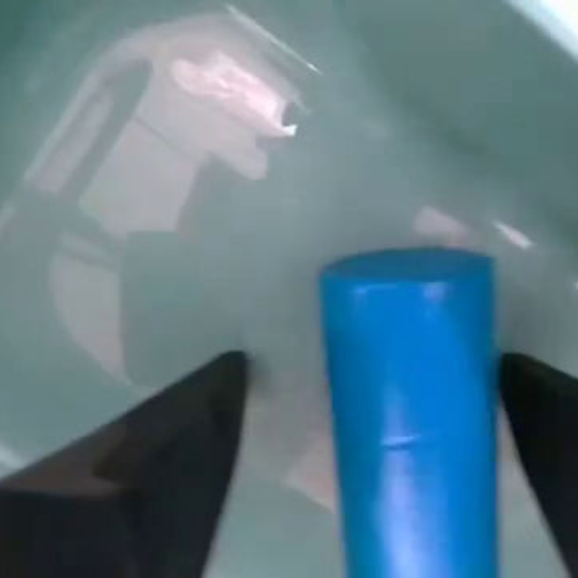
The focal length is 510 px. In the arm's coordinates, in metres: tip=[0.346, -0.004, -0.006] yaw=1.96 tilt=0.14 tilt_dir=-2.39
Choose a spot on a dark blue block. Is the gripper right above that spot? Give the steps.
Dark blue block: at (410, 394)
Where the gripper would land: (380, 370)
Offset right in the image ≈ 0.004 m
Offset up in the image ≈ 0.003 m
Image right, in the arm's axes = (cos(yaw), sin(yaw)) = (cos(1.96), sin(1.96)) = (-0.379, 0.925)
Image up, in the arm's axes = (-sin(yaw), cos(yaw)) = (-0.925, -0.379)
Move = offset right × image right + offset up × image up = 0.004 × (-0.379, 0.925) + 0.003 × (-0.925, -0.379) = (-0.004, 0.003) m
Goal = tip + move = (0.346, -0.004) + (-0.004, 0.003) = (0.342, -0.001) m
Length of the move = √((-0.004)² + 0.003²) = 0.005 m
Lined up (within 0.02 m)? 0.005 < 0.02, so yes
